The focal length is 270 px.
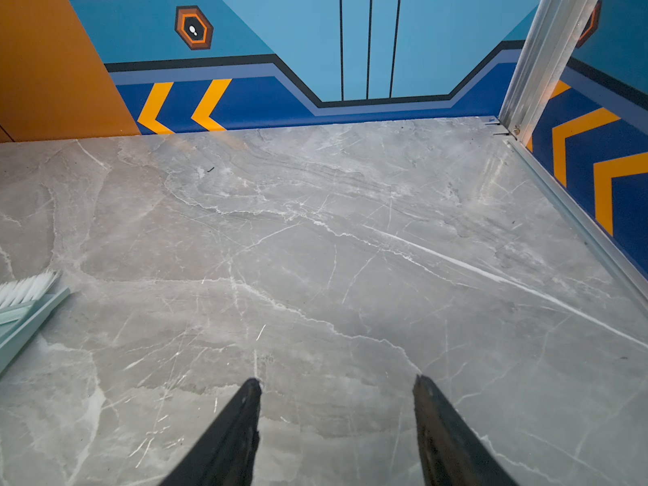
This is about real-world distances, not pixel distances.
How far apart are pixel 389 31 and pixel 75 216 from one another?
421 millimetres

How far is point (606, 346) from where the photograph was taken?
0.579ft

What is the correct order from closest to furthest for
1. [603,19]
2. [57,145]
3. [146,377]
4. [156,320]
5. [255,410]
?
[255,410] → [146,377] → [156,320] → [603,19] → [57,145]

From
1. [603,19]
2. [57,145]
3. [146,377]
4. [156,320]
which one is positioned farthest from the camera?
[57,145]

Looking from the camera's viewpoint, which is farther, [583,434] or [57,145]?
[57,145]

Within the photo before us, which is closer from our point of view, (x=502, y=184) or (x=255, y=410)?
(x=255, y=410)

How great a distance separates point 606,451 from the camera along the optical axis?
144 mm

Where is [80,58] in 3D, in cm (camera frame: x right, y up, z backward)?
(-32.3, 23.1, -37.3)

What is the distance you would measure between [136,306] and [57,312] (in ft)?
0.20

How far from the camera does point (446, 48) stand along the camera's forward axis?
361mm

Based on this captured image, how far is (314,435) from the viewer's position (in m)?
0.16

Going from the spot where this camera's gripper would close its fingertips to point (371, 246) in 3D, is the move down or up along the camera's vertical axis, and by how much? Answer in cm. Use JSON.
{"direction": "up", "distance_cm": 4.5}

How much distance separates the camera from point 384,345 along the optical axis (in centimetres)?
18.9

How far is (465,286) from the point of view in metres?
0.21

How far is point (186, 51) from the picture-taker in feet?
1.20

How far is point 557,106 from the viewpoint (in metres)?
0.35

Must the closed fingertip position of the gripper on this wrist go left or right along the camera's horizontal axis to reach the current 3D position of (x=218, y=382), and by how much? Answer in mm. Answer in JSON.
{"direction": "left", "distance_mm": 71}

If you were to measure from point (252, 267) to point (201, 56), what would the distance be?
1.001 ft

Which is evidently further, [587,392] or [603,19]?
[603,19]

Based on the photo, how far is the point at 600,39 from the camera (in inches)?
11.32

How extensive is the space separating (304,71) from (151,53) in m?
0.20

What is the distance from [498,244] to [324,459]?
0.681ft

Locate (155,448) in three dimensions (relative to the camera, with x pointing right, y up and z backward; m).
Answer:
(-0.095, -0.109, -0.164)

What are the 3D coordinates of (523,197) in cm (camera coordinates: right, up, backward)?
(20.6, 4.4, -27.2)

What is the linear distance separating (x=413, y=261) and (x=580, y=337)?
12.1 centimetres

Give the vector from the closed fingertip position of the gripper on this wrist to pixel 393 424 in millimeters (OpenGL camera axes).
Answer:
(37, -51, -64)

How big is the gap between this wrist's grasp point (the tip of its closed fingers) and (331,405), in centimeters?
8.6
